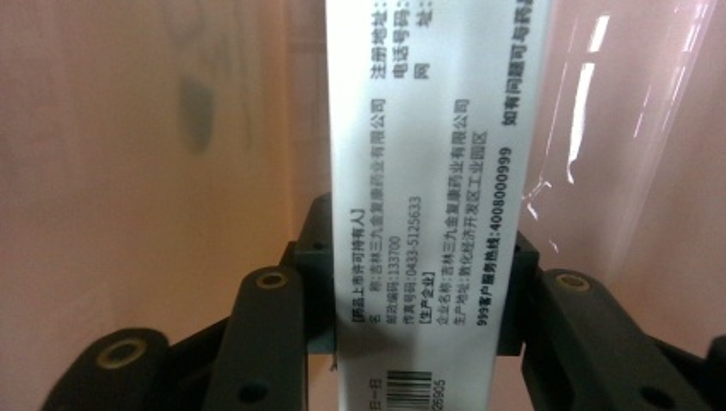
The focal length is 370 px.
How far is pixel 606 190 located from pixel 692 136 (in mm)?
33

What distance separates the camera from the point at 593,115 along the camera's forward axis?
0.137 meters

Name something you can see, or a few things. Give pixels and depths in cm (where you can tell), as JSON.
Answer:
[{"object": "glossy clear film", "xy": [600, 129]}, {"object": "narrow white cardboard carton", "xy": [428, 213], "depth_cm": 6.7}]

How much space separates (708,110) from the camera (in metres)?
0.132

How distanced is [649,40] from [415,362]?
13.3cm

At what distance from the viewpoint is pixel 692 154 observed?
0.453 feet

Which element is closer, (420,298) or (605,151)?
(420,298)

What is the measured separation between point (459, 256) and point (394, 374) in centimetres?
3.1

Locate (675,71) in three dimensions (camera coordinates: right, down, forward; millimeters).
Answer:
(109, -47, 129)

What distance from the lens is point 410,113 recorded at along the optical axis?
0.061 m

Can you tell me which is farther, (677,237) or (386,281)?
(677,237)

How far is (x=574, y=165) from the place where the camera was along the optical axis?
145 mm

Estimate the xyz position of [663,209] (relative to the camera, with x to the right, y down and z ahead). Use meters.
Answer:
(0.121, 0.002, 0.148)

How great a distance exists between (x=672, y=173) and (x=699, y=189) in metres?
0.013

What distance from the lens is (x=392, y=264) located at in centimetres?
7.1

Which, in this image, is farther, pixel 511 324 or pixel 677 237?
pixel 677 237

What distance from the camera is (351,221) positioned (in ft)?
0.224

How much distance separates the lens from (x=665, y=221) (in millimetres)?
150
